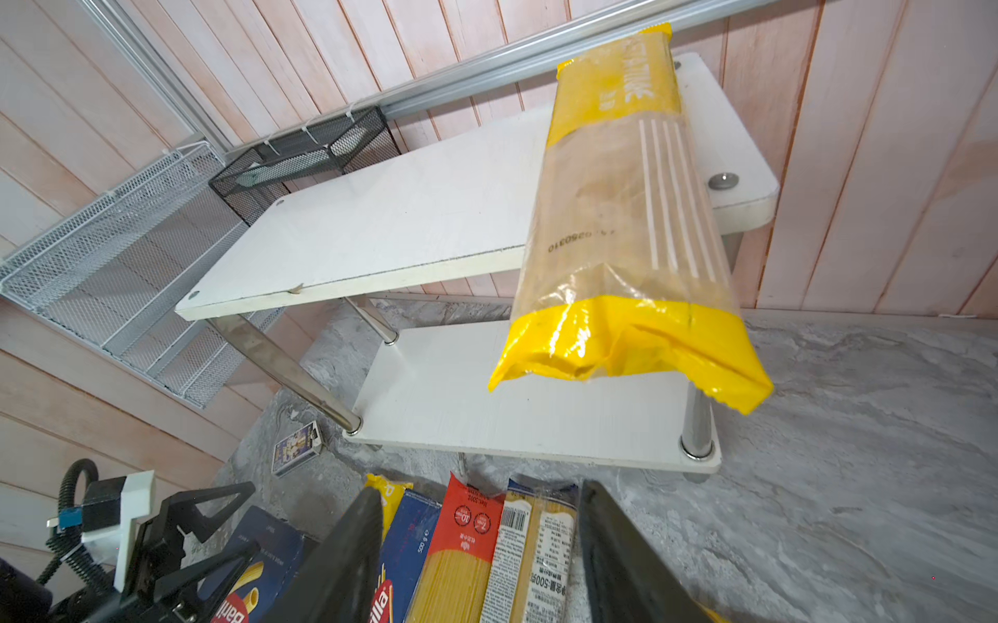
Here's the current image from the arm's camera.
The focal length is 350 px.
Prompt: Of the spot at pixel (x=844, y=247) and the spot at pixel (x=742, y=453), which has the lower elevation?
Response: the spot at pixel (x=742, y=453)

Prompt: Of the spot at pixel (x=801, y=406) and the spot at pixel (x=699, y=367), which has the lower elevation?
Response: the spot at pixel (x=801, y=406)

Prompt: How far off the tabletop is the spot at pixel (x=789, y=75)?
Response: 10.9 inches

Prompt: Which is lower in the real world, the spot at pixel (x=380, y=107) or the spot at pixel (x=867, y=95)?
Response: the spot at pixel (x=867, y=95)

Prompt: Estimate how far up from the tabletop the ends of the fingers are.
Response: 14.7 inches

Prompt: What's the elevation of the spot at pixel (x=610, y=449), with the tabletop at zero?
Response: 2.6 inches

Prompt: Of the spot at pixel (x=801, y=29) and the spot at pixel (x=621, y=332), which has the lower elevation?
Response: the spot at pixel (x=801, y=29)

